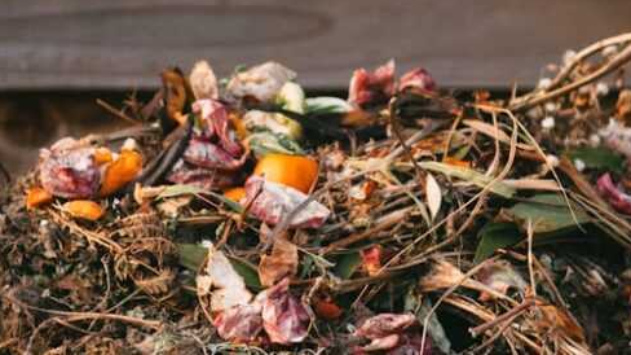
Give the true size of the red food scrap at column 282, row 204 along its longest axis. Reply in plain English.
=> At its longest, the red food scrap at column 282, row 204 measures roughly 0.08 m.
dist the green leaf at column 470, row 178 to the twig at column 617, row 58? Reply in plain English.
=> The 3D distance between the green leaf at column 470, row 178 and the twig at column 617, row 58 comes to 0.21 m.
